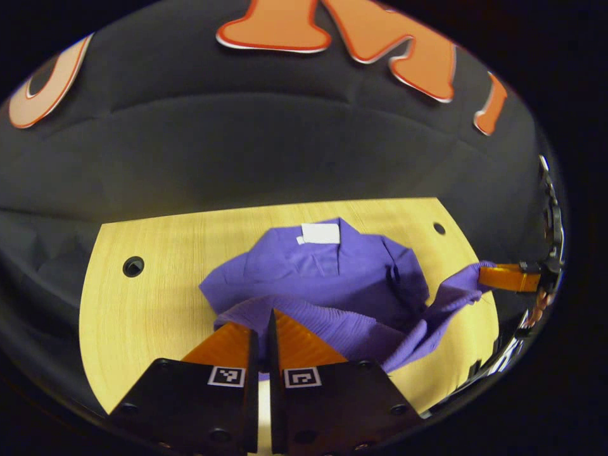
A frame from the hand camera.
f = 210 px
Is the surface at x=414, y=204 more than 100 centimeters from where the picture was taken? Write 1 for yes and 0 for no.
0
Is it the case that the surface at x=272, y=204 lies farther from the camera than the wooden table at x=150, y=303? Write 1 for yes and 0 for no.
1
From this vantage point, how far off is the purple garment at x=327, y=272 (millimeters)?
413 millimeters.
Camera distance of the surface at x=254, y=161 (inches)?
Its depth is about 12.8 inches.
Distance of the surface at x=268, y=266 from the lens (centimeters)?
39.2 centimeters.
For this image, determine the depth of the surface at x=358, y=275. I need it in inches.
Approximately 16.5 inches.
